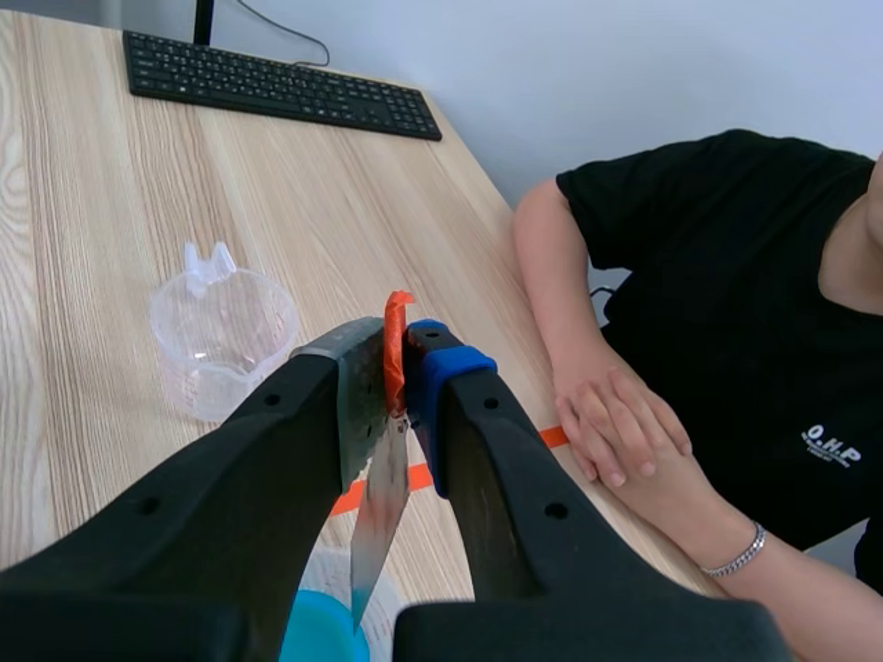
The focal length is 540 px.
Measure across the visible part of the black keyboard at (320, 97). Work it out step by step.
Physical size ≈ 40.6 cm
Edge pixels: (126, 62), (432, 117)
Size in pixels = √((432 - 126)² + (117 - 62)²) = 311 px
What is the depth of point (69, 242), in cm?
44.8
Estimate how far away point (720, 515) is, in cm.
47.3
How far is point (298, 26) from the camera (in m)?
0.901
